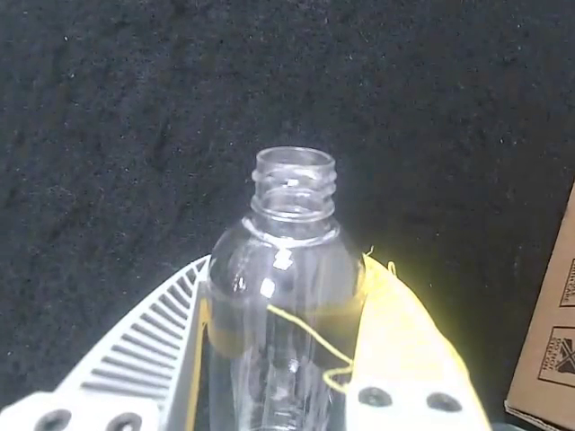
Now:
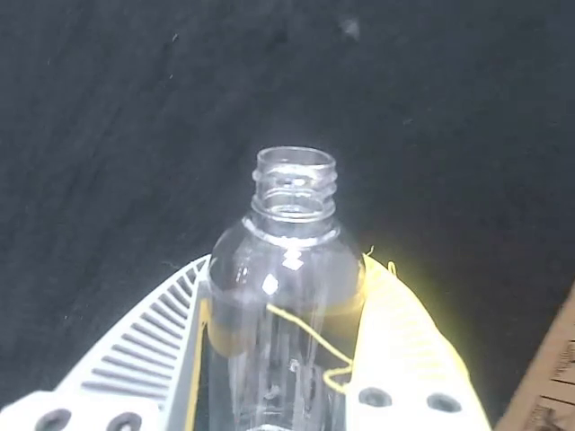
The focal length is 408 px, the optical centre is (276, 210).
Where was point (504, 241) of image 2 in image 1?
[468, 170]
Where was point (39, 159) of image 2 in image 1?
out of view
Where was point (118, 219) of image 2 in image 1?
[40, 240]
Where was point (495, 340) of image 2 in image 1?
[480, 278]
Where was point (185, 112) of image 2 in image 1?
[92, 111]
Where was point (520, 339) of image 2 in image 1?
[508, 271]
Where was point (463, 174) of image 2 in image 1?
[408, 110]
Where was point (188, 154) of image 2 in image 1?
[103, 155]
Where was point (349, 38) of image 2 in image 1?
out of view
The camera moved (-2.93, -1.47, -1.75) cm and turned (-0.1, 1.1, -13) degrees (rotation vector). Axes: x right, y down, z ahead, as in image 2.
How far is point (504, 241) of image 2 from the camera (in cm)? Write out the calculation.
In image 1: (468, 170)
Lens distortion: small
Without the rotation = (468, 170) rotated by (0.1, -1.1, 13) degrees = (463, 213)
Disparity in x = 463 - 504 = -41 px
Pixels from centre = 463 - 276 = 187 px
Depth = (focal length * move right - pixels from centre * move ahead) / disparity = (408 * (-2.93) - 187 * (-1.75)) / (-41) = (-1195.44 - (-327.25)) / (-41) = -868.19 / (-41) = 21.2 cm
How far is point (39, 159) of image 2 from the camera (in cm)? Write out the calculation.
In image 1: out of view, so can't triangulate
Estimated depth ~ 18.6 cm
